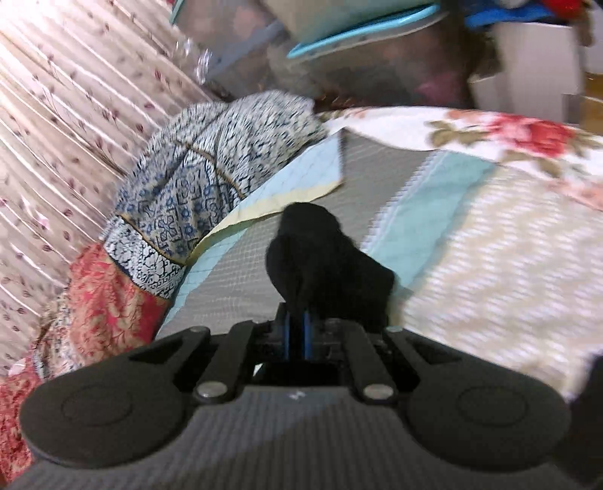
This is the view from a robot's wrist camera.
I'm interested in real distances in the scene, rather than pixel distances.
Question: How much is the distance from pixel column 127, row 56 to pixel column 97, row 316?
Answer: 96.9 cm.

Question: How much is the distance from pixel column 230, row 277 to pixel column 406, row 261?
Answer: 29.7 cm.

Question: How much is the distance from pixel column 236, row 26 to pixel column 428, row 220?
Answer: 78.1 cm.

Question: What's the distance to pixel column 97, row 316 from the camera position?
Answer: 49.9 cm.

Question: Estimate the distance from the camera to pixel column 236, row 26.
Answer: 63.9 cm.

